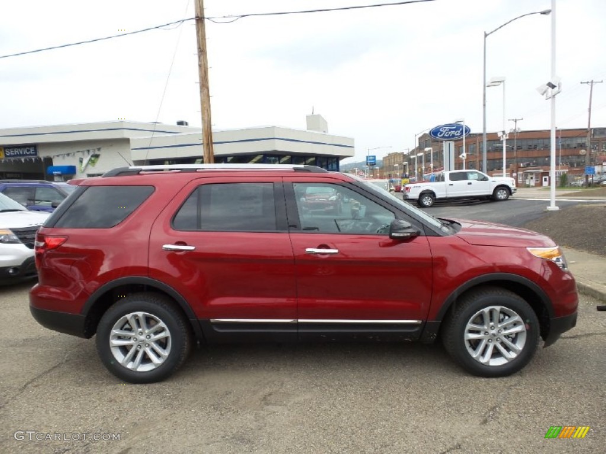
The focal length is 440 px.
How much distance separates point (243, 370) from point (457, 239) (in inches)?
83.7

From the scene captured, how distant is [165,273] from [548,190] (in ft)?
138

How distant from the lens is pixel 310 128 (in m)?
32.9

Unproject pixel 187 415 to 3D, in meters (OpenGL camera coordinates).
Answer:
(-0.83, -1.35, -3.14)

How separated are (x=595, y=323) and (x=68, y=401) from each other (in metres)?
5.24

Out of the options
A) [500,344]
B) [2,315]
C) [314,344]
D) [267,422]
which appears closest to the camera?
[267,422]

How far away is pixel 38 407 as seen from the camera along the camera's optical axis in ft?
10.8

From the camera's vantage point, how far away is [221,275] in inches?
138

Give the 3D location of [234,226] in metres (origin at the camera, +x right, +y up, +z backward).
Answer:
(-0.57, 0.00, -3.62)

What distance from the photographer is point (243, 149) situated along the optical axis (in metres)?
25.0

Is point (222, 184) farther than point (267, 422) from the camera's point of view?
Yes

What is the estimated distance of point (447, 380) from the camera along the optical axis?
140 inches

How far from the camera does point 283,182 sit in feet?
12.2

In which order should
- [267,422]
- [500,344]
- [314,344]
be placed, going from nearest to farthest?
1. [267,422]
2. [500,344]
3. [314,344]

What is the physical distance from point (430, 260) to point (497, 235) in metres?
0.67

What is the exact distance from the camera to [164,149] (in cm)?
2670

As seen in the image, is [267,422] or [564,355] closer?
[267,422]

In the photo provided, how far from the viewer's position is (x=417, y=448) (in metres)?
2.71

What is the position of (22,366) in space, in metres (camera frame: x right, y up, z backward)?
(-2.57, -1.27, -4.03)

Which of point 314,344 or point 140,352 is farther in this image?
point 314,344

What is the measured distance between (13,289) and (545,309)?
7.44 m

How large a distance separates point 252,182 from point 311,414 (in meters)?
1.88

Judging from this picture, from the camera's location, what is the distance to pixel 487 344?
11.7 feet
